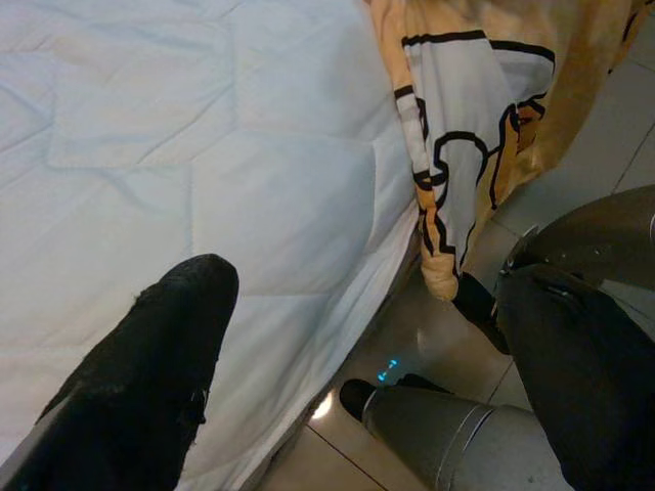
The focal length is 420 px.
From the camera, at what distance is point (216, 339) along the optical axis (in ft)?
0.288

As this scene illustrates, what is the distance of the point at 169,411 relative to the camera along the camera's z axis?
2.65 inches

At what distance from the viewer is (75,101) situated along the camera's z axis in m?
0.273

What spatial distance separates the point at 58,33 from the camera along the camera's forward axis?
0.289 meters

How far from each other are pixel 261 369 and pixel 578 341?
21.8 cm

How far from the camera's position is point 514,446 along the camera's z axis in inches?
10.46

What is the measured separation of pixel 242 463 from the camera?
275 mm

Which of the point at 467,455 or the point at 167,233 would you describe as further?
the point at 467,455

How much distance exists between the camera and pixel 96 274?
0.791 ft

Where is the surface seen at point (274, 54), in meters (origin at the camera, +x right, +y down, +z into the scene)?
(-0.037, -0.127, 0.277)

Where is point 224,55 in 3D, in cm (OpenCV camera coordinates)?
(-7.0, -12.7, 27.8)

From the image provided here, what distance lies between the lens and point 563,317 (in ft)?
0.255

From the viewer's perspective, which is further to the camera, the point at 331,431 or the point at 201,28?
the point at 331,431

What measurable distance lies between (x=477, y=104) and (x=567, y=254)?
0.272m

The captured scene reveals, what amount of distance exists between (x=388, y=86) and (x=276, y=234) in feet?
0.405

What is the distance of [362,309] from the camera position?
29.9 centimetres

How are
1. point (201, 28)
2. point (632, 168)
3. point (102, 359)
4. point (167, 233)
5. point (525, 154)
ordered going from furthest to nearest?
point (632, 168)
point (525, 154)
point (201, 28)
point (167, 233)
point (102, 359)

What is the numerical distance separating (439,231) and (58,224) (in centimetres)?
25.0

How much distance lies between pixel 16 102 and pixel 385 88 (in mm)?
242

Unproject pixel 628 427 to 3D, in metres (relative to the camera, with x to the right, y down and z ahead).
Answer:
(0.044, 0.027, 0.062)

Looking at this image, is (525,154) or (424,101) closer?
(424,101)

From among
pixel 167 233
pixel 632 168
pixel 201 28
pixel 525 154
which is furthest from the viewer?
pixel 632 168

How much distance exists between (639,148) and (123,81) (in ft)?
3.341
